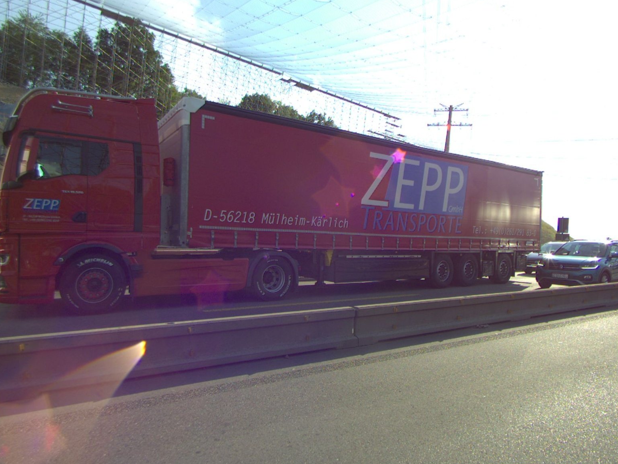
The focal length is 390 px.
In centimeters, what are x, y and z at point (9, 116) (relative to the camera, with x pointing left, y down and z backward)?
(498, -185, -637)

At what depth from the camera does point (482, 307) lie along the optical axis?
7.26 m

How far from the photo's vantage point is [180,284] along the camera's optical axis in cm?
764

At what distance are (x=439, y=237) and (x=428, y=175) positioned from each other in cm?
183

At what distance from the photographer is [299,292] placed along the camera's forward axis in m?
9.63

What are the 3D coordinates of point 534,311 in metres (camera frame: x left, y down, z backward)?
(-4.51, 1.53, -8.07)

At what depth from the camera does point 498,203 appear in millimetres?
13881

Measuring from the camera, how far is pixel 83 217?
6.68m

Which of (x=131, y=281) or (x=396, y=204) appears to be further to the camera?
(x=396, y=204)

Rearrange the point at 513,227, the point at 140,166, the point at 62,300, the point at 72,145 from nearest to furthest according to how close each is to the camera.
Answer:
the point at 72,145
the point at 140,166
the point at 62,300
the point at 513,227

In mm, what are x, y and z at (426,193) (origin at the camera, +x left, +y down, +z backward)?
(-3448, -1090, -11734)

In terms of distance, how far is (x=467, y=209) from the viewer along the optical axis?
42.0 feet

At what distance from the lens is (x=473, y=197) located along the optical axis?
42.8 feet

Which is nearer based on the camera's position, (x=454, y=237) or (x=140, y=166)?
(x=140, y=166)

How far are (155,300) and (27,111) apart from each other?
12.8ft

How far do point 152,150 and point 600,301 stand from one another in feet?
34.7

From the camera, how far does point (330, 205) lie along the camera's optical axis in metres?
9.64

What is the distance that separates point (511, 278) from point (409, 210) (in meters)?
6.18

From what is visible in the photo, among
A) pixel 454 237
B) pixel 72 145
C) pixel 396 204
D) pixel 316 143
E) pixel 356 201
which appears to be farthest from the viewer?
pixel 454 237

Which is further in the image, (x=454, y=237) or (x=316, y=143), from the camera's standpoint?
(x=454, y=237)

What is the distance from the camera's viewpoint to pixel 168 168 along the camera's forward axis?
8070 millimetres

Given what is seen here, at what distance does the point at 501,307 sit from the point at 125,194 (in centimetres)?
725

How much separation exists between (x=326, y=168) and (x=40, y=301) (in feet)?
20.9
